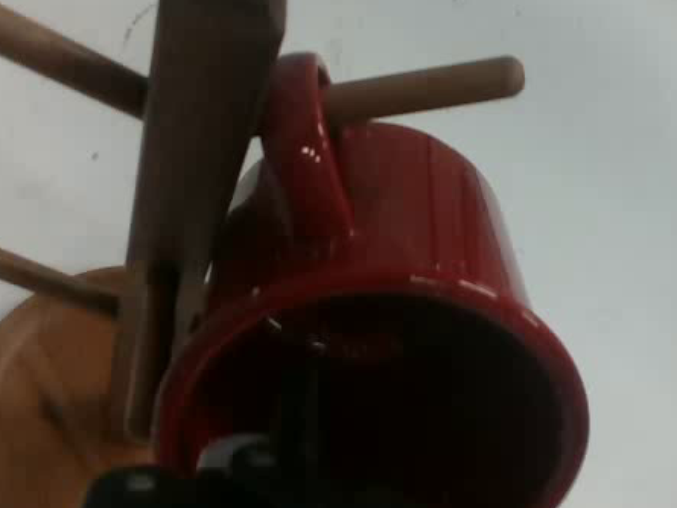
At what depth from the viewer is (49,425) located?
416 mm

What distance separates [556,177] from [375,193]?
0.366m

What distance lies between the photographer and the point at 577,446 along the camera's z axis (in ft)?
0.693

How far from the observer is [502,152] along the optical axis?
1.824 feet

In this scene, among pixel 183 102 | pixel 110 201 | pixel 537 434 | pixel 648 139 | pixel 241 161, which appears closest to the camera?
pixel 183 102

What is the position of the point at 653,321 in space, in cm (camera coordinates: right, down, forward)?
(18.2, 3.9, 52.9)

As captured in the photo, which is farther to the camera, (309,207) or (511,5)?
(511,5)

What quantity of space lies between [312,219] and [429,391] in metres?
0.102

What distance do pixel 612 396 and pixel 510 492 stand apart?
11.27 inches

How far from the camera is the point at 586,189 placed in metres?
0.559

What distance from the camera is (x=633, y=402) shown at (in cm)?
50.2

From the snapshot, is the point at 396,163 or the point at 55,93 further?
the point at 55,93

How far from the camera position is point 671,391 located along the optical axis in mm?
512

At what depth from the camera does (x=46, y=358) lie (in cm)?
42.7

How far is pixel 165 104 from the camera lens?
18.6 cm

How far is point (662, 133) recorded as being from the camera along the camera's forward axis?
1.951ft

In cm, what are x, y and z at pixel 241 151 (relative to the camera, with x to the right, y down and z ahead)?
(-2.1, -2.2, 20.1)

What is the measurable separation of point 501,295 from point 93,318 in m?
0.288

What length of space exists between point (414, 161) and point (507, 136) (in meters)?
0.344

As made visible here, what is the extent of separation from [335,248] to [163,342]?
7.6 centimetres

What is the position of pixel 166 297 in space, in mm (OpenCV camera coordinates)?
(-47, 12, 254)

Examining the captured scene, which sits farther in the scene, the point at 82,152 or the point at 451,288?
the point at 82,152

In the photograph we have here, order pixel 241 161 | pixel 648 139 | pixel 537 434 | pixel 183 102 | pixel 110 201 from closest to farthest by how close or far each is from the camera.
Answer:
1. pixel 183 102
2. pixel 241 161
3. pixel 537 434
4. pixel 110 201
5. pixel 648 139
